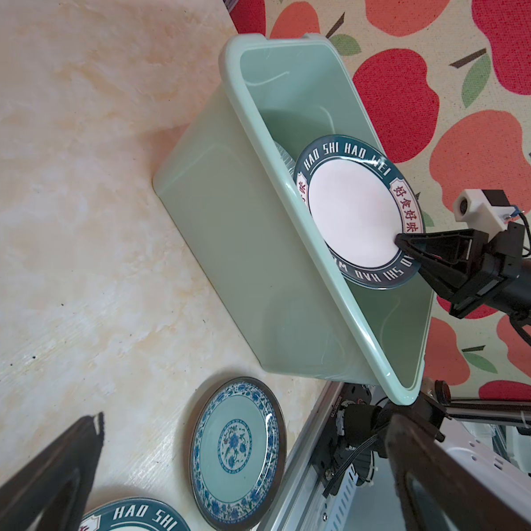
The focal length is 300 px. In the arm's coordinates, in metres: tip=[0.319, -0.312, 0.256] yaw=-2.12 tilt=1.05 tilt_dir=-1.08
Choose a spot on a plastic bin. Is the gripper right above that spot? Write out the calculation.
Plastic bin: at (321, 327)
Where the gripper would land: (66, 401)
Error right in the picture ≈ 0.193 m
Error up in the picture ≈ 0.064 m
Picture right, in the arm's axes = (cos(yaw), sin(yaw)) = (cos(-2.12), sin(-2.12)) = (-0.522, -0.853)
Picture up, in the arm's axes = (-sin(yaw), cos(yaw)) = (0.853, -0.522)
Move = error right × picture right + error up × picture up = 0.193 × (-0.522, -0.853) + 0.064 × (0.853, -0.522) = (-0.046, -0.198) m
Target = tip + move = (0.319, -0.312) + (-0.046, -0.198) = (0.273, -0.510) m
Length of the move = √((-0.046)² + (-0.198)²) = 0.203 m
Lined up (within 0.02 m)? 0.203 ≥ 0.02, so no
